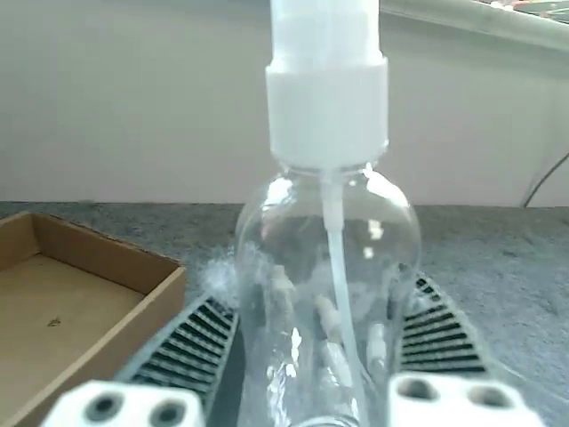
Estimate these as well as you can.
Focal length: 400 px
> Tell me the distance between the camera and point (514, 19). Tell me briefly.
From the lens, point (514, 19) is about 46.5cm away.
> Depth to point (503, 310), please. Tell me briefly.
Point (503, 310) is at a depth of 38.7cm.
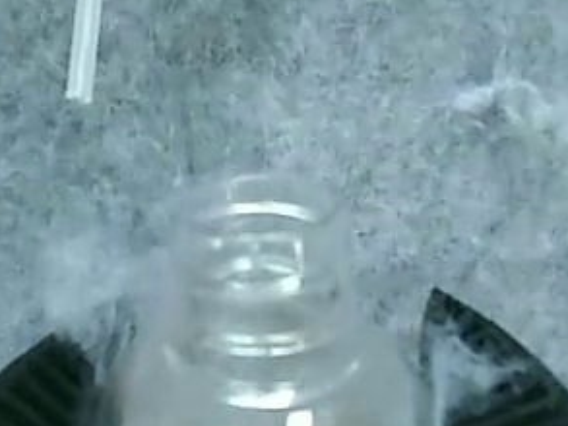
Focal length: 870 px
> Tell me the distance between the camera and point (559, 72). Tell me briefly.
From the lens, point (559, 72) is about 13.5cm away.
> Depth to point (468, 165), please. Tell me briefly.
Point (468, 165) is at a depth of 13.9cm.
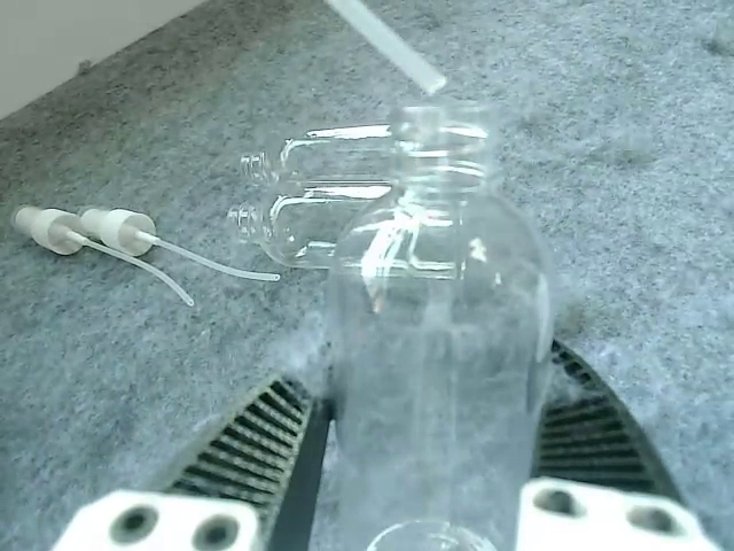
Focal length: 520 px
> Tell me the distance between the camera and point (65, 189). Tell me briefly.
From the lens, point (65, 189) is about 32.7cm away.
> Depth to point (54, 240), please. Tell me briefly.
Point (54, 240) is at a depth of 27.6cm.
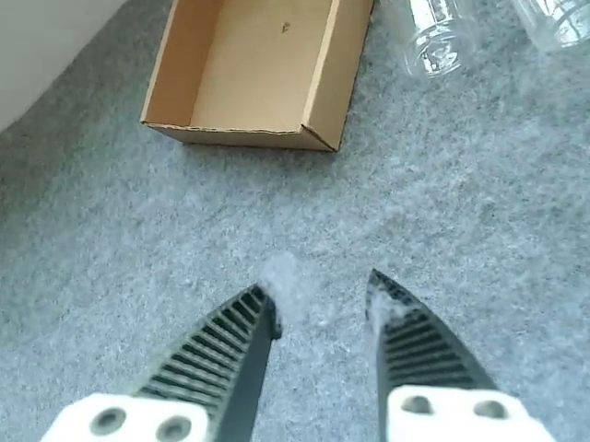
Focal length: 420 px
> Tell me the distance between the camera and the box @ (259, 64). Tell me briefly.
From the lens, the box @ (259, 64) is about 30.6cm away.
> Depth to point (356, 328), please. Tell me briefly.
Point (356, 328) is at a depth of 22.9cm.
